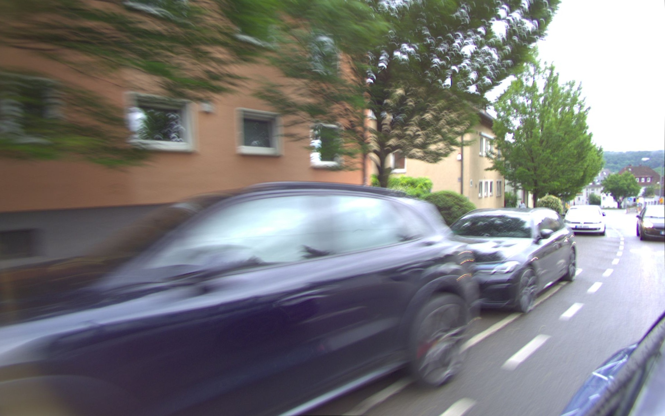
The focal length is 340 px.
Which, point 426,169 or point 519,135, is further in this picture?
point 426,169

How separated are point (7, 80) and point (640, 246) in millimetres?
17025

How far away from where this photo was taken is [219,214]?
197cm

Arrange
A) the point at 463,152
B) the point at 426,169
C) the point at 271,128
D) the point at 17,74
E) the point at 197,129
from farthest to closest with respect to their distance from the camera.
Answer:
1. the point at 426,169
2. the point at 463,152
3. the point at 271,128
4. the point at 197,129
5. the point at 17,74

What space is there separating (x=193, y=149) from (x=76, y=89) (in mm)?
4754

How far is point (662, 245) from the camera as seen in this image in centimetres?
1233

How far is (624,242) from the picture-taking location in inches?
524

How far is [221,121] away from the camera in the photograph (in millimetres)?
8769

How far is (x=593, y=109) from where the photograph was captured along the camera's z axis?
16.5m

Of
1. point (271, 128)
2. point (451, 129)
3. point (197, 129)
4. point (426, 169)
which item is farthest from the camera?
point (426, 169)

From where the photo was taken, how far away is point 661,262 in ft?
29.0

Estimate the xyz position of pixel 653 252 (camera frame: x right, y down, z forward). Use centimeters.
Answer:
(995, 143, 1053)

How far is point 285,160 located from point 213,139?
7.43 feet

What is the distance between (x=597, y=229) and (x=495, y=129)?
24.9ft

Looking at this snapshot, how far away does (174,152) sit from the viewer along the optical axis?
26.2 feet

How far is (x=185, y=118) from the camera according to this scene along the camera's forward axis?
27.4 ft

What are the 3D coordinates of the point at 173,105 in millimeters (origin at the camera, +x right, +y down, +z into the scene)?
(-1956, -1199, 4351)

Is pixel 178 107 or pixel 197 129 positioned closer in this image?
pixel 178 107

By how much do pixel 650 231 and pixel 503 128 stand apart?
7884mm

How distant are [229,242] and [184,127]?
19.5 feet

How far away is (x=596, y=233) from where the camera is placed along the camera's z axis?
17307 mm

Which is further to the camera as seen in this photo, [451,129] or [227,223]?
[451,129]

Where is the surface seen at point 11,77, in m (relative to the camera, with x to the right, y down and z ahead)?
(-3.48, -1.33, 3.78)
